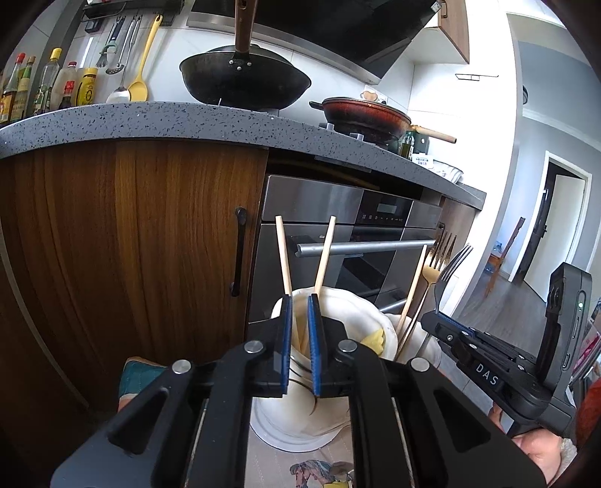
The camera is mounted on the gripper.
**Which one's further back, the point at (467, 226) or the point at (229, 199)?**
From the camera's viewpoint, the farther of the point at (467, 226) and the point at (229, 199) is the point at (467, 226).

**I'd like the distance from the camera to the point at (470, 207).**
Relative to the camera, the point at (470, 207) sits at a depth of 79.2 centimeters.

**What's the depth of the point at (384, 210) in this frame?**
From the lens, the point at (384, 210) is about 49.2 centimeters away.

